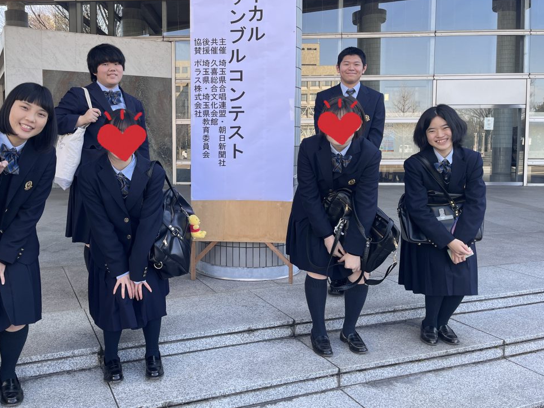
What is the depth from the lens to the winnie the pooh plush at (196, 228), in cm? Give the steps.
Edge pixels: (194, 214), (199, 239)
Actual size across the line of sight ≈ 12.9 cm
Size in pixels = √((199 - 194)² + (239 - 214)²) = 25 px
Focal length ≈ 510 px
Distance = focal length · actual size / size in pixels = 510 · 12.9 / 25 = 263.2 cm
